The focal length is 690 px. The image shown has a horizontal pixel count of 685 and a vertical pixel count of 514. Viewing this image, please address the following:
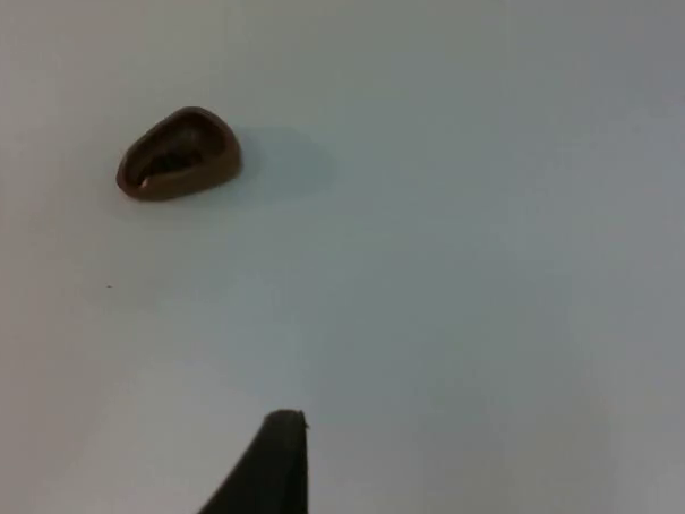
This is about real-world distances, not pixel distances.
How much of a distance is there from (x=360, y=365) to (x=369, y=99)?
9.98 inches

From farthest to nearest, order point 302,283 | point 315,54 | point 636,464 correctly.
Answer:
point 315,54 > point 302,283 > point 636,464

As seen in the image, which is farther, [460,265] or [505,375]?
[460,265]

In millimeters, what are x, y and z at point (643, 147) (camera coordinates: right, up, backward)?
(228, 83, -531)

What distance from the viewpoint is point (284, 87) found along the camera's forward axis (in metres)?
0.60

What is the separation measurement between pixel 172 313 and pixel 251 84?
0.782ft

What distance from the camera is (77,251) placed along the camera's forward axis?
499 mm

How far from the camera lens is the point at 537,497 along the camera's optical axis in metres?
0.38

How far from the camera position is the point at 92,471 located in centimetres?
39.8

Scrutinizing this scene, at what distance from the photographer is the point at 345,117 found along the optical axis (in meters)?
0.57

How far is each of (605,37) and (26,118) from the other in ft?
1.65

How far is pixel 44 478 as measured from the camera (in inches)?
15.65

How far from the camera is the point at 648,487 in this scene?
0.38 m

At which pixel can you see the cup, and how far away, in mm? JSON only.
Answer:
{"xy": [180, 153], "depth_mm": 520}

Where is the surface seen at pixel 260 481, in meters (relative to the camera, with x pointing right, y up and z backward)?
(-0.011, -0.030, -0.091)

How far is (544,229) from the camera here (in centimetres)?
48.8

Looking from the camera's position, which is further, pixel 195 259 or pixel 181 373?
pixel 195 259

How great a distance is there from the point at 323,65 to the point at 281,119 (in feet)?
0.25
